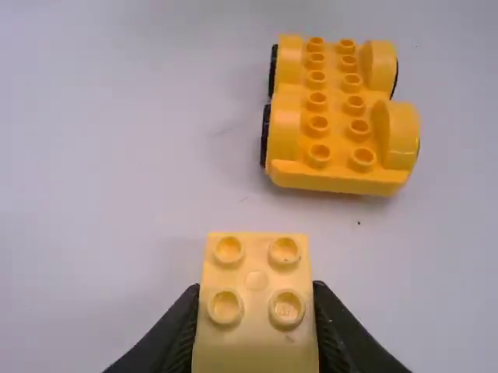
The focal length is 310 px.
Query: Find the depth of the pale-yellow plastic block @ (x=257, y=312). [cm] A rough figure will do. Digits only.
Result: 8
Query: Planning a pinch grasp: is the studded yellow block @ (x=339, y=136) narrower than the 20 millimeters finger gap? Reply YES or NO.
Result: NO
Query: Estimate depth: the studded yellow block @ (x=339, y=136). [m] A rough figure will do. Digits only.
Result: 0.12
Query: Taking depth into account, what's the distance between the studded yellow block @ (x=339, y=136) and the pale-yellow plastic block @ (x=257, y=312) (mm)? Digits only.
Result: 76
